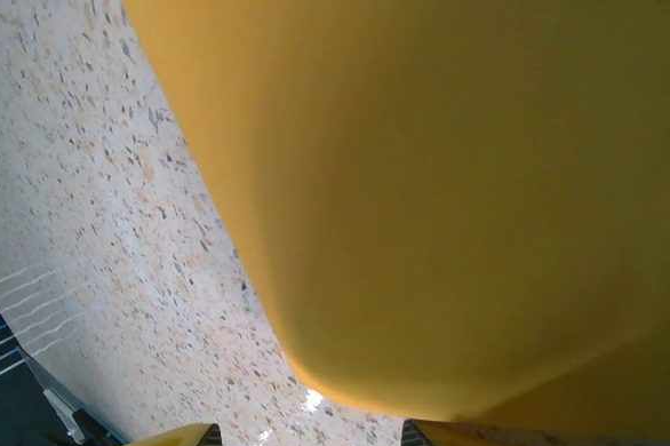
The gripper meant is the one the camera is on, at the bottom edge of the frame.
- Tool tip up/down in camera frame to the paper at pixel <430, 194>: up
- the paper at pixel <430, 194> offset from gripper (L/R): right: 1.6 cm
